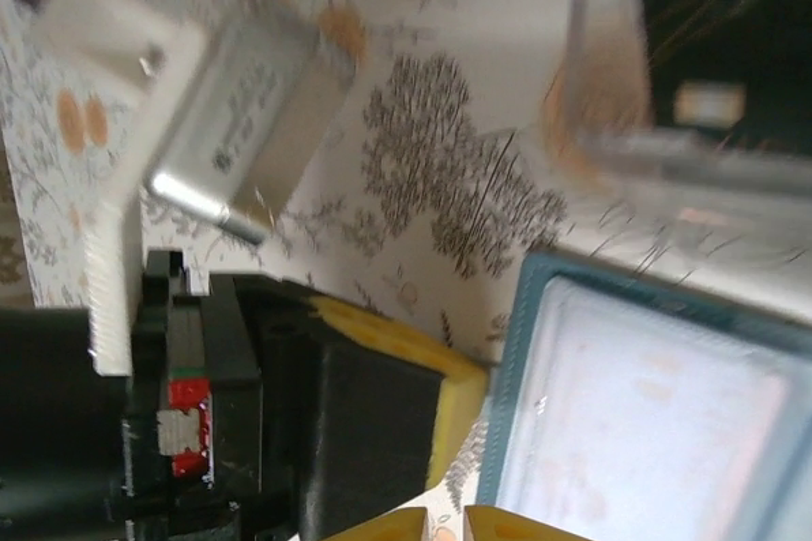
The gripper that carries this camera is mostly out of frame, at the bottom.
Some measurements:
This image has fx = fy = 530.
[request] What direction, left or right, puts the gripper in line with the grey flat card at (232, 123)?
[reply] left
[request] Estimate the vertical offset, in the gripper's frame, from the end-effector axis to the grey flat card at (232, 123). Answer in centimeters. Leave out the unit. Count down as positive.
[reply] -6.5
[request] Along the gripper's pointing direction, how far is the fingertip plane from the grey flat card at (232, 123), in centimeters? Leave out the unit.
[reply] 3.1
